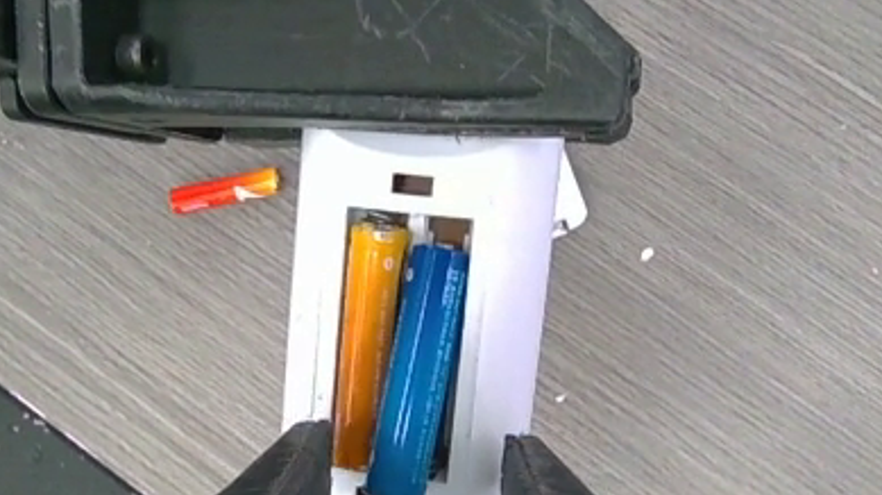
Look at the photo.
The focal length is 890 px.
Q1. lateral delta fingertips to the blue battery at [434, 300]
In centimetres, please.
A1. 0.3 centimeters right

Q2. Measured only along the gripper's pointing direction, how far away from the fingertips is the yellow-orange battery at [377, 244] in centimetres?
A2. About 2.5 centimeters

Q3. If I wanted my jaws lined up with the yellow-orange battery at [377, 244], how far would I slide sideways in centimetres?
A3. 0.6 centimeters left

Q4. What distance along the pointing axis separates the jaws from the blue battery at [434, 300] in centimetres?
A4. About 1.7 centimeters

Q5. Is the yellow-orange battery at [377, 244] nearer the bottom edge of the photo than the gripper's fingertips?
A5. No

